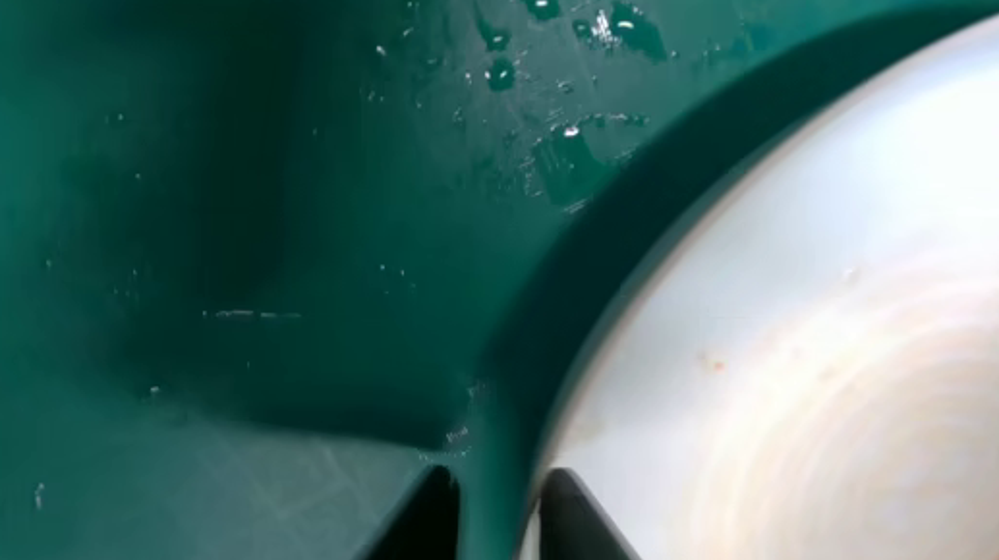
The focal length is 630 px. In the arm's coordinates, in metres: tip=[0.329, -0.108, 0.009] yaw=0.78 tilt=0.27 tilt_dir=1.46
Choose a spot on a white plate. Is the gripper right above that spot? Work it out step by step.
White plate: at (833, 439)
Where the gripper would land: (477, 447)
Gap right in the image: about 0.071 m
Gap up in the image: about -0.006 m
Image right, in the arm's axes = (cos(yaw), sin(yaw)) = (cos(0.78), sin(0.78)) = (0.711, 0.703)
Image up, in the arm's axes = (-sin(yaw), cos(yaw)) = (-0.703, 0.711)
Move = gap right * image right + gap up * image up = 0.071 * (0.711, 0.703) + (-0.006) * (-0.703, 0.711) = (0.055, 0.046) m
Target = tip + move = (0.329, -0.108) + (0.055, 0.046) = (0.384, -0.062) m
Length of the move = sqrt(0.055^2 + 0.046^2) = 0.072 m
Lined up (within 0.02 m)? 0.072 >= 0.02, so no
